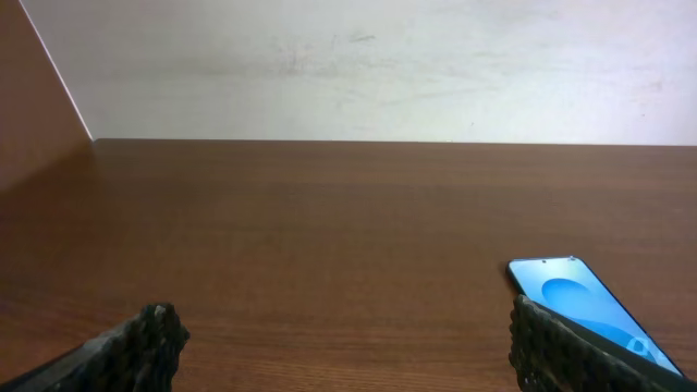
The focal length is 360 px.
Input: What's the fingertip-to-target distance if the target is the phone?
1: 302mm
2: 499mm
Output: 1
